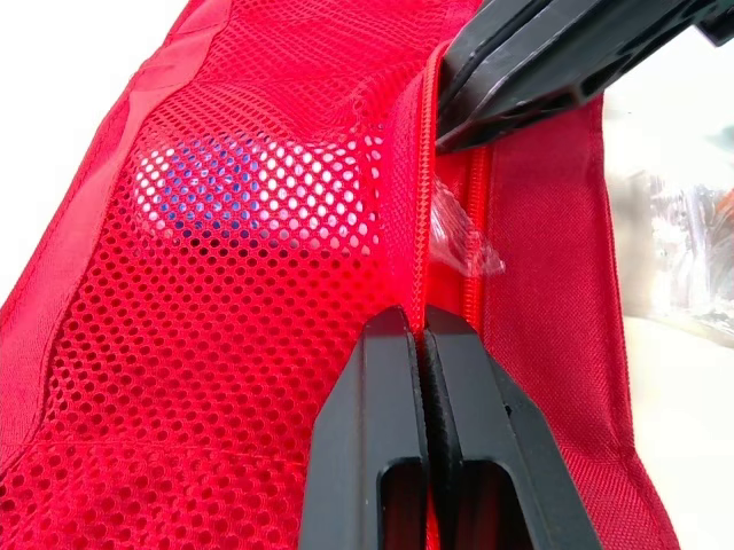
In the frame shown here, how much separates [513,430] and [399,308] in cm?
3.5

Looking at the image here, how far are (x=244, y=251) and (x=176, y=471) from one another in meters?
0.06

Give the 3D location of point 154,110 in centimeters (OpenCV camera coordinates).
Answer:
(-8.0, -6.1, 16.6)

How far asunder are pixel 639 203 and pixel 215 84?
15.8 centimetres

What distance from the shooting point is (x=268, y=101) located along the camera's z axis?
0.16 m

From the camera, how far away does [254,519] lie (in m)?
0.09

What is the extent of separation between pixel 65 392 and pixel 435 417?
9.5 cm

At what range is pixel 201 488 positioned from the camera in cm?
9.4

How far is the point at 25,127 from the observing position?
0.19 m

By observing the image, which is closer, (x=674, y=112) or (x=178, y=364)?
(x=178, y=364)

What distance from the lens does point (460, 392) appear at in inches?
2.53

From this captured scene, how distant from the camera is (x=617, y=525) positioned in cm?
10.2

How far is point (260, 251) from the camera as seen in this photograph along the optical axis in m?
0.12

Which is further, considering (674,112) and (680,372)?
(674,112)

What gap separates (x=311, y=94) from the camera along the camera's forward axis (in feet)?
0.52

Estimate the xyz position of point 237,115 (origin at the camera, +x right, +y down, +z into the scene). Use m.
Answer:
(-0.045, -0.056, 0.156)

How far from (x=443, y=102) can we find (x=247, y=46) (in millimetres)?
110

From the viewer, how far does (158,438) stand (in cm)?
10.1

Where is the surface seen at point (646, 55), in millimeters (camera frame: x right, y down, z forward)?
(66, -52, 106)

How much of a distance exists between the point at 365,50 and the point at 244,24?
0.06 m
